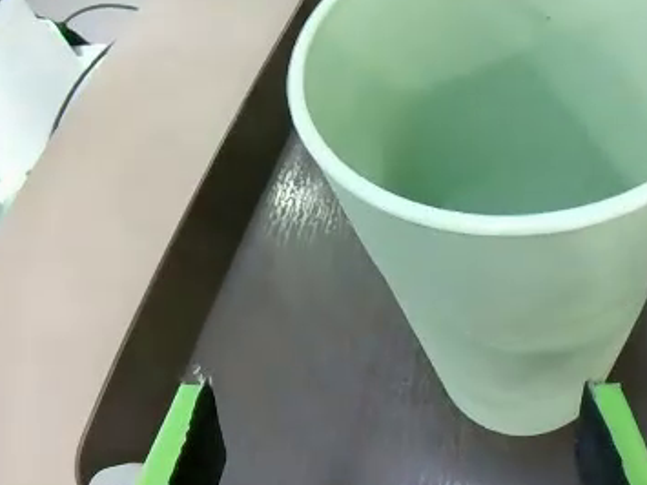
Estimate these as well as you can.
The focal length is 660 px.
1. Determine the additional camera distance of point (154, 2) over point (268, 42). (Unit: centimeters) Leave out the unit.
6.6
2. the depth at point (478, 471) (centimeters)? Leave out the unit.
22.9
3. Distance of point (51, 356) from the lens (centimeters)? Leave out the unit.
31.7
